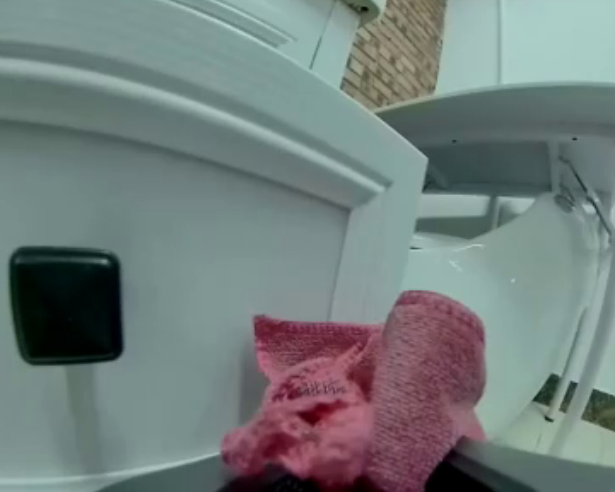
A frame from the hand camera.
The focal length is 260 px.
What is the depth value of the cloth at (364, 426)? Report lengths in mm. A rough figure will do. Spell it out. fifty-five millimetres
What is the depth value of point (217, 183)? Report lengths in mm. A rough figure will do. Spell it out. eighty-eight millimetres
What is the depth value of point (322, 111)? Report lengths in mm. A rough figure will do. Spell it out. one hundred two millimetres
What is the depth value of point (540, 169)? Report lengths in mm. A rough figure will do. Spell it out. five hundred thirty-nine millimetres
